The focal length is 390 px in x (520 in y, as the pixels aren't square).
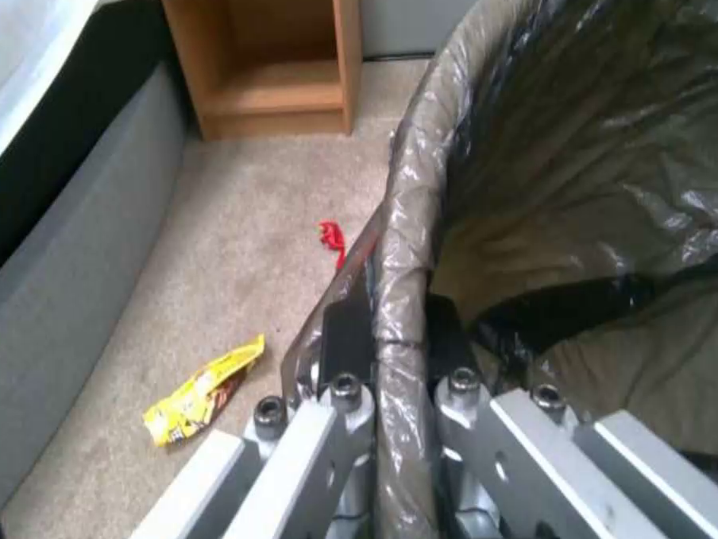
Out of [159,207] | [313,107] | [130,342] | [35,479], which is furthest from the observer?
[313,107]

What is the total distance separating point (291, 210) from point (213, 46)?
0.452 metres

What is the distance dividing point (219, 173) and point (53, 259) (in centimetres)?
43.2

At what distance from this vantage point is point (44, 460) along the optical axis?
573 mm

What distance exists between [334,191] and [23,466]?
654 mm

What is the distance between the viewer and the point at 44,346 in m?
0.566

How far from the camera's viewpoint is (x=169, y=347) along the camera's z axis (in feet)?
2.204

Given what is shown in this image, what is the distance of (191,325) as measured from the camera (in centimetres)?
69.5

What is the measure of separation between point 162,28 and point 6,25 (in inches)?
16.23

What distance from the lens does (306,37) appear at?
1.163m

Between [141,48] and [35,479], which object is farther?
[141,48]

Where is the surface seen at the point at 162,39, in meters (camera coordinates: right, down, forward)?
(-0.445, -0.389, 0.861)

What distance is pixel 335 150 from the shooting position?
970 millimetres

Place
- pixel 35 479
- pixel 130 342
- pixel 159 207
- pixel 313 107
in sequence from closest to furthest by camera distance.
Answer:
pixel 35 479 < pixel 130 342 < pixel 159 207 < pixel 313 107

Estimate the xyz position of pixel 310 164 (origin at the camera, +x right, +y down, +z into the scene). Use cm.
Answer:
(-12.0, -19.2, 94.7)

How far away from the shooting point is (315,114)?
39.69 inches

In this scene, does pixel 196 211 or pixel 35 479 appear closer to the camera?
pixel 35 479

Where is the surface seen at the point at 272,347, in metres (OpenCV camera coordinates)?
(-0.149, 0.100, 0.654)

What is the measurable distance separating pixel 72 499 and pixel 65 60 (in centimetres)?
48.8

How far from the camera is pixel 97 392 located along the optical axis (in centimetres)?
63.2

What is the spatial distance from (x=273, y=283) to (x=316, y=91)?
1.546 feet

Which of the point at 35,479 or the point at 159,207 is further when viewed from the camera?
the point at 159,207

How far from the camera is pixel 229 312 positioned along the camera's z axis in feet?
2.312
